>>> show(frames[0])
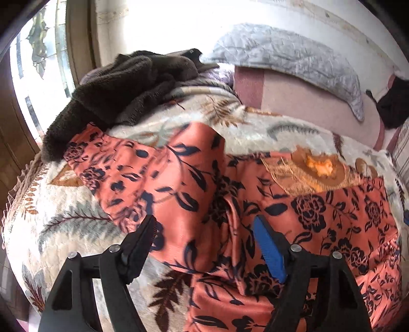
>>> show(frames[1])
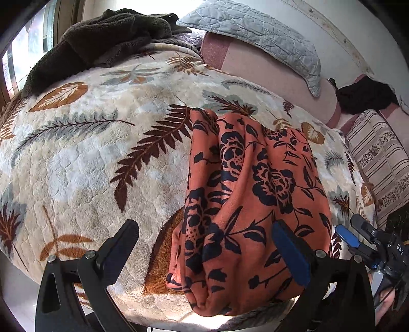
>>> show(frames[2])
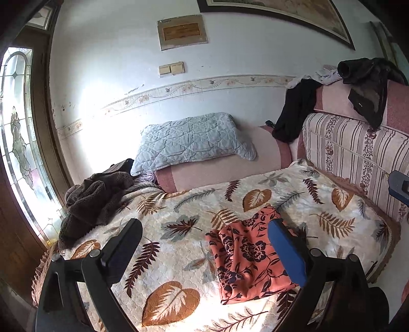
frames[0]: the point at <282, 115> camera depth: 474mm.
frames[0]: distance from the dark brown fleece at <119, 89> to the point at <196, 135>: 307mm.
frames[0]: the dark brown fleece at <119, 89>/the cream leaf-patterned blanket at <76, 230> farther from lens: The dark brown fleece.
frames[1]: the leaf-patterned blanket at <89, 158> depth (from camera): 160mm.
